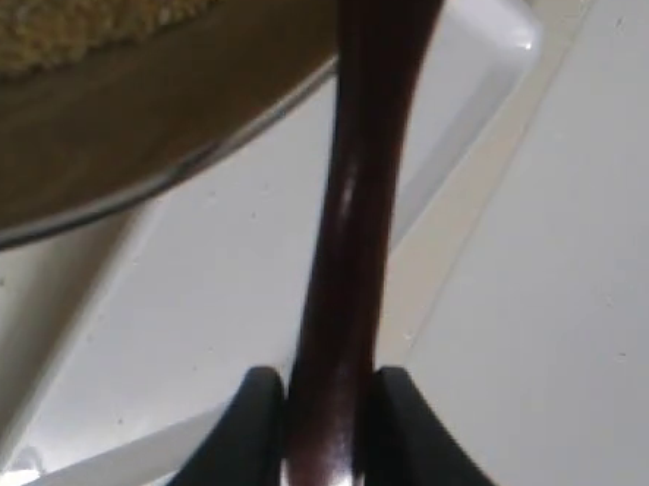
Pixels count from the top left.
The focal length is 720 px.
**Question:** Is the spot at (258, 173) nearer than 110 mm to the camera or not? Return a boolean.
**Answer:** False

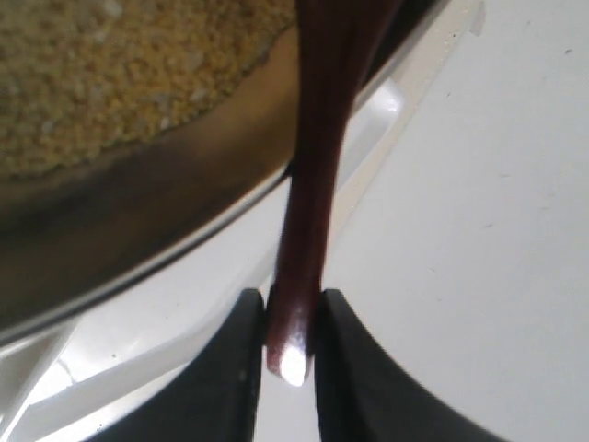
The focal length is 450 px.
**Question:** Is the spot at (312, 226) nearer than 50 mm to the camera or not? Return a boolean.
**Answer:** False

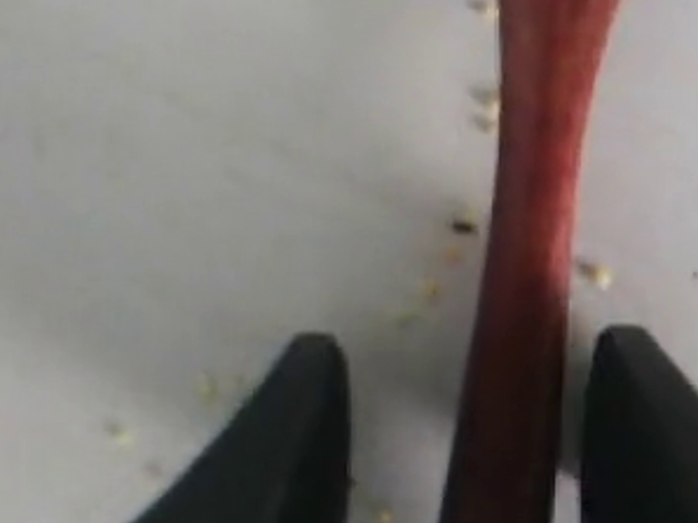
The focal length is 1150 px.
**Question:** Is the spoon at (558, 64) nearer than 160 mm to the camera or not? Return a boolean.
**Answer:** True

